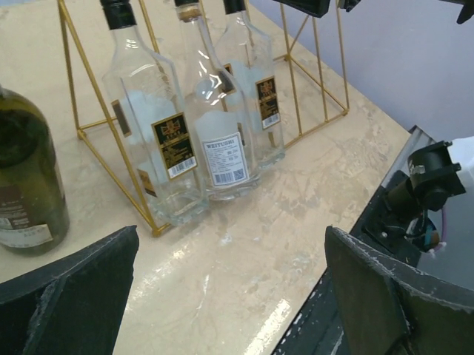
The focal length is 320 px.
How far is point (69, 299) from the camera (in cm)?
8.8
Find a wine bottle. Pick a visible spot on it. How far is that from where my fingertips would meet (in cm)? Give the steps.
Where the fingertips would meet: at (230, 232), depth ≈ 14.8 cm
Wine bottle: at (218, 112), depth ≈ 39.3 cm
Forward = object depth - fingertip depth = 39.3 - 14.8 = 24.5 cm
Right of the fingertips ≈ -2.9 cm
Down from the fingertips ≈ -10.8 cm
Total distance = sqrt(forward^2 + right^2 + down^2) = sqrt(24.5^2 + (-2.9)^2 + (-10.8)^2) = 26.9 cm
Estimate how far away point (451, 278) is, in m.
0.551
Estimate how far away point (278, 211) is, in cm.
51.2
